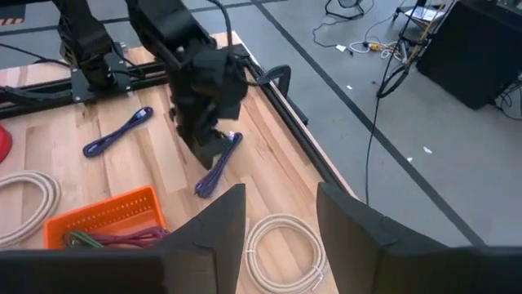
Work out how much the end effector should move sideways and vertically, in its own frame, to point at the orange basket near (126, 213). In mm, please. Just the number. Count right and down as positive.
-231, 197
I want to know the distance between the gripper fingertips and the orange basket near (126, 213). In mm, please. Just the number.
408
